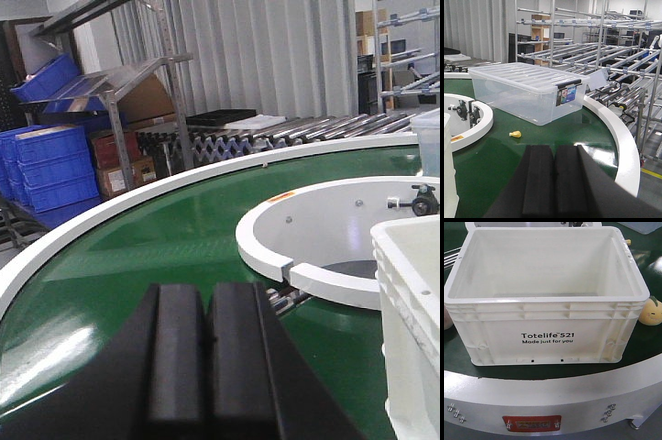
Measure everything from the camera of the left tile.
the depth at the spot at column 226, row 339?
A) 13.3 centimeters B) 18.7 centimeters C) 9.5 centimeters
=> C
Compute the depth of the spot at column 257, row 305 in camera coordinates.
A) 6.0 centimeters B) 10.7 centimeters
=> B
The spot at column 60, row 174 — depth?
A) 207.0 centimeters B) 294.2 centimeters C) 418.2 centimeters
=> B
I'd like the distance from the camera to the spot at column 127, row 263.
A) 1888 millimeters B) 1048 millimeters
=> B
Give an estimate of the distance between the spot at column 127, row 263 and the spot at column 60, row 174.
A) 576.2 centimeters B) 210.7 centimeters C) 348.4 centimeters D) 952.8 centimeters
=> B
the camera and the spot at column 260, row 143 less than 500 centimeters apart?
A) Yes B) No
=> A
